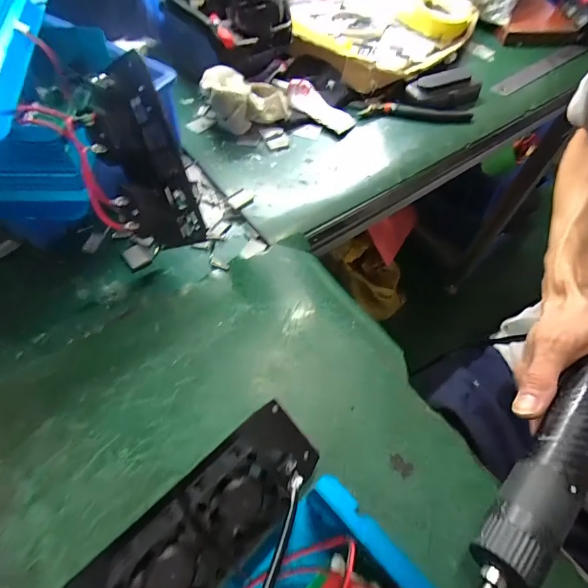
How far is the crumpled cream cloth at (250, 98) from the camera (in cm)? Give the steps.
Endpoints: (199, 82), (288, 119)
True size ≈ 11.0 cm
Size in the image = √((288 − 199)² + (119 − 82)²) = 96 px
Focal length ≈ 360 px
Depth = focal length × true size ÷ size in the image = 360 × 11.0 ÷ 96 = 41.2 cm
